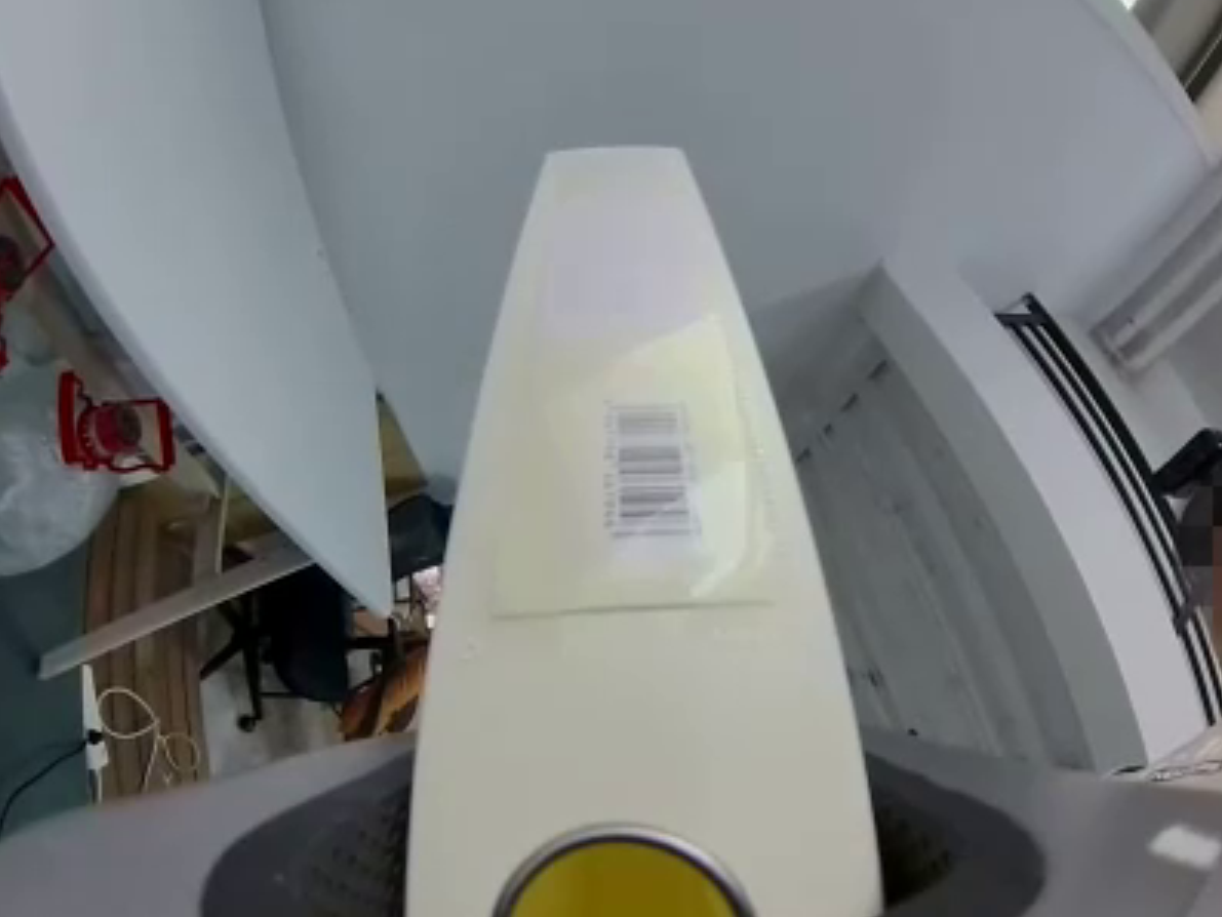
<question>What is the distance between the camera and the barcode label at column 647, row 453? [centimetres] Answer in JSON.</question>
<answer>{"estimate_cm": 9.6}</answer>
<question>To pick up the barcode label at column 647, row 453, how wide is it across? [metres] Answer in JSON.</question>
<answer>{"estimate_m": 0.017}</answer>
